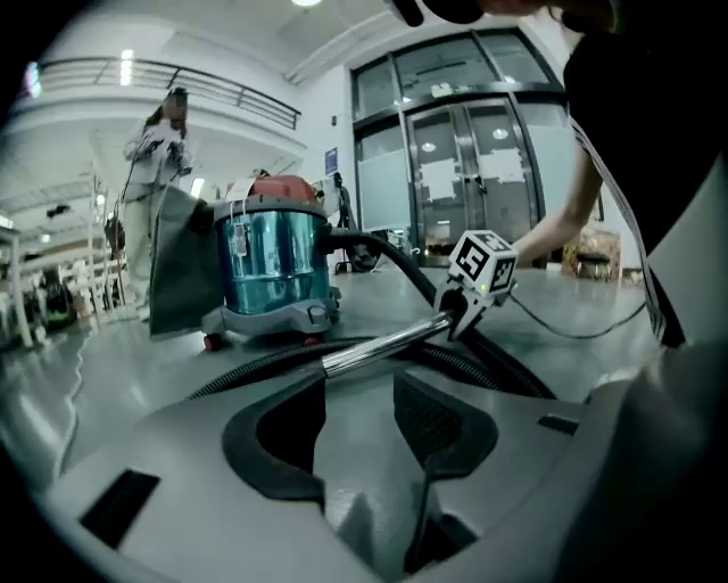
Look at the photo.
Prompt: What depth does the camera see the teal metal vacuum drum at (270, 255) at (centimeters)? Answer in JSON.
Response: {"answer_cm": 34.7}

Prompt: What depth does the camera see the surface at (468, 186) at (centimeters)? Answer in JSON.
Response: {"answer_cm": 188.2}

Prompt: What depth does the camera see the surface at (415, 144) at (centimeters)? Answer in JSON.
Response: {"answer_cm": 210.0}

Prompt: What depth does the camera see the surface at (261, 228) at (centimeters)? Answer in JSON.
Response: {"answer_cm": 32.9}

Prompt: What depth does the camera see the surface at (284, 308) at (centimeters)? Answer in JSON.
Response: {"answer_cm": 35.6}

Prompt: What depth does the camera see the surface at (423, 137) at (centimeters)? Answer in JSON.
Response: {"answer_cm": 201.0}

